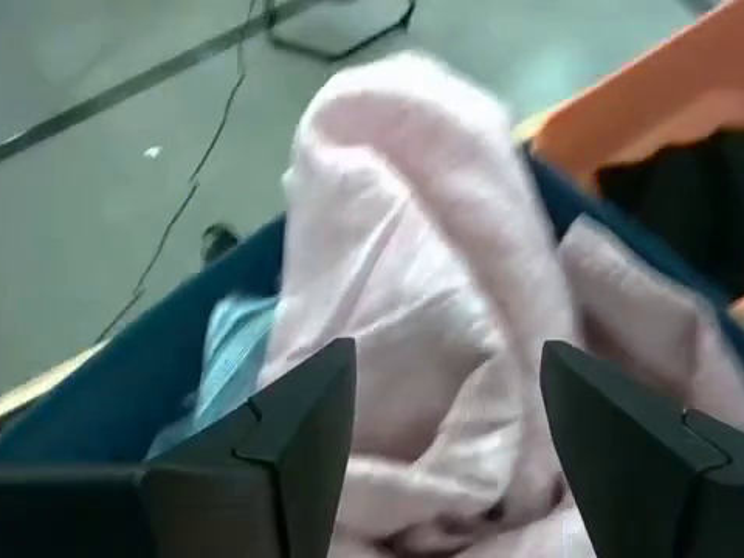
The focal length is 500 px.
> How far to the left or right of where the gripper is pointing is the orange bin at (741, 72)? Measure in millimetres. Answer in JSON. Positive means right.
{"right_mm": 216}
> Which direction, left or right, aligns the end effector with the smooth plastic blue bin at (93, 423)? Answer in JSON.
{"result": "left"}
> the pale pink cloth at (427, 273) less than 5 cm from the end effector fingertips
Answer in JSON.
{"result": false}
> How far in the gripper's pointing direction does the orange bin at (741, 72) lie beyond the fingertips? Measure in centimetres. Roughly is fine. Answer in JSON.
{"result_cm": 26}
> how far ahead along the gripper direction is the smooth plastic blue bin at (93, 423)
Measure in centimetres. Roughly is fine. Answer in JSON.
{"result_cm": 9}
